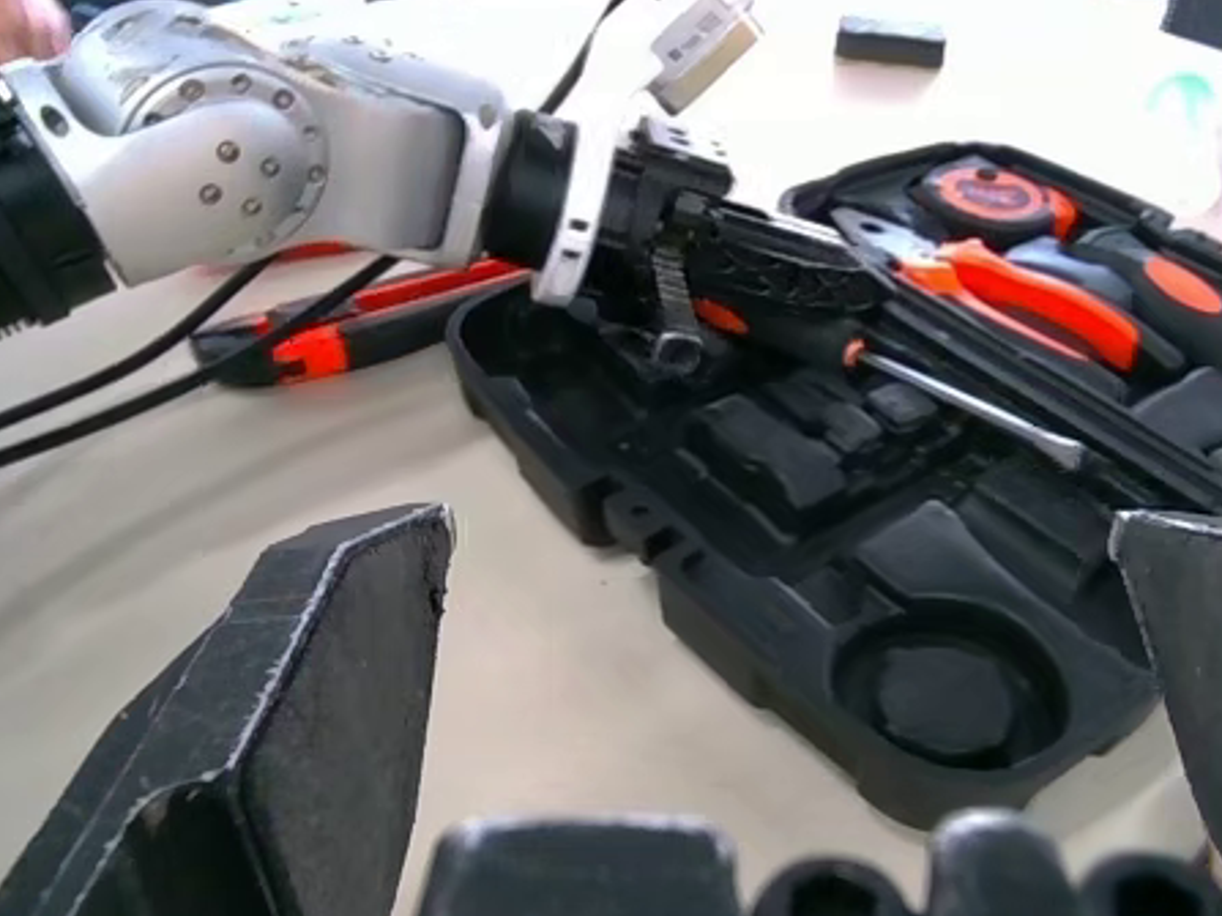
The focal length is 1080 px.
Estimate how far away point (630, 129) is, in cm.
32.1
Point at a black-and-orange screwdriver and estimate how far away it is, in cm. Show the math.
Pixel: (826, 343)
Edge pixels: (742, 309), (1080, 443)
Apparent span = √((1080 - 742)² + (443 - 309)²) = 364 px
Real span ≈ 11.5 cm
Distance from the camera = focal length · real span / apparent span = 1080 · 11.5 / 364 = 34.1 cm
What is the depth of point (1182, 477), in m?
0.308
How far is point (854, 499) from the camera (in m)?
0.315
